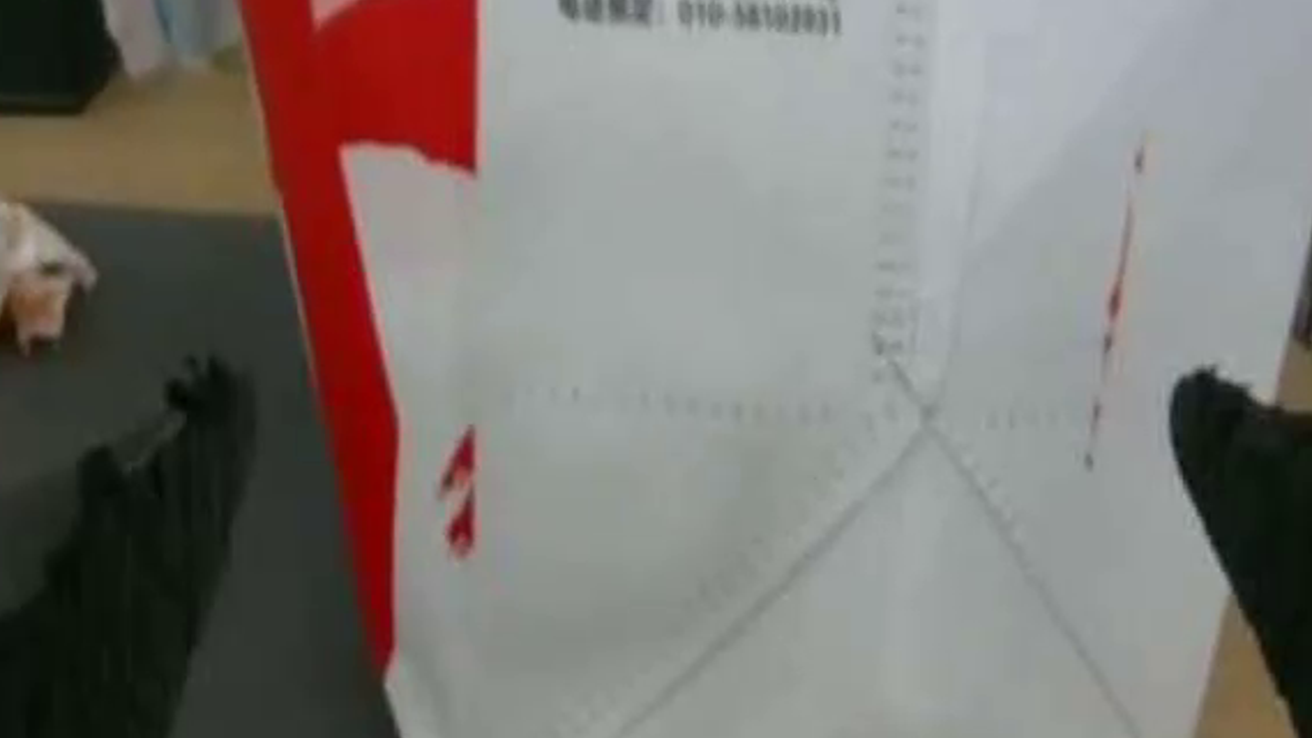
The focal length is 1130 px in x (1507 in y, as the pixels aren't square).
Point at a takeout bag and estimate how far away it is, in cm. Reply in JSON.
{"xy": [815, 270], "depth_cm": 23.7}
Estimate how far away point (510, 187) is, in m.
0.227
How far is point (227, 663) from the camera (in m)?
0.336
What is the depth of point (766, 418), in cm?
24.5
